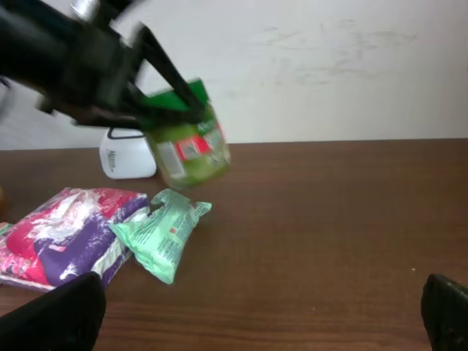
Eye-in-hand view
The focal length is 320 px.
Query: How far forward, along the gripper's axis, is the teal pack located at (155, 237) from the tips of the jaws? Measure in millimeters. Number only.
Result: 201
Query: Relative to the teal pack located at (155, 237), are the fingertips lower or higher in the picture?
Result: lower
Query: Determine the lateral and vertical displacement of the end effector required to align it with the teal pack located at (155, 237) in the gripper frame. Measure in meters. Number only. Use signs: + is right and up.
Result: [-0.110, -0.126]
